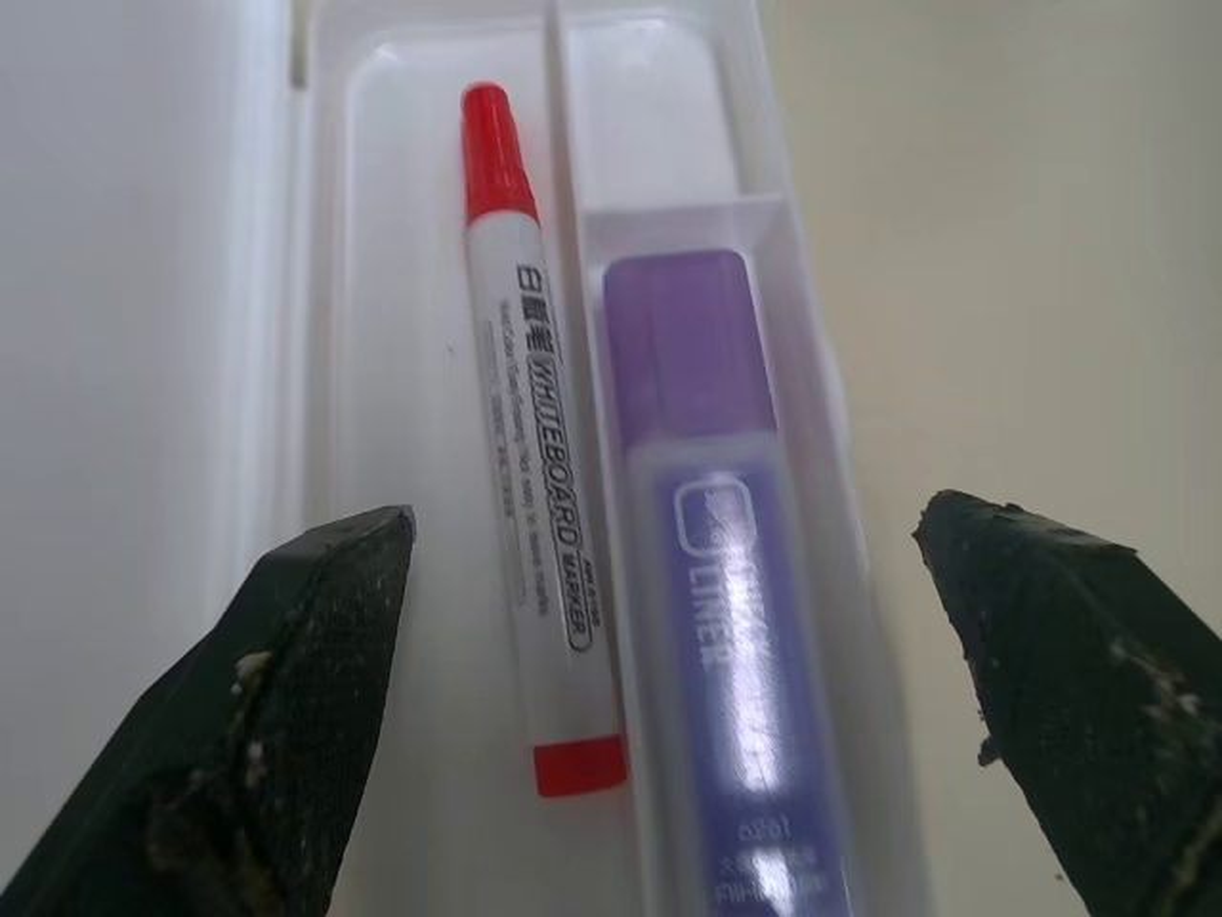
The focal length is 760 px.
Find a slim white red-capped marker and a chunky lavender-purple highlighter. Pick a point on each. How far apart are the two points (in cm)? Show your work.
Slim white red-capped marker: pixel (529, 518), depth ~ 13.2 cm
Chunky lavender-purple highlighter: pixel (724, 574), depth ~ 11.8 cm
Offset across the image ~ 3.3 cm
Depth offset = 13.2 - 11.8 = 1.4 cm
Total distance = sqrt(offset across the image**2 + depth offset**2) = sqrt(3.3**2 + 1.4**2) = 3.6 cm
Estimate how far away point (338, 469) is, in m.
0.143
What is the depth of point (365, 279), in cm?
15.4
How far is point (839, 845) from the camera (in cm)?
10.6
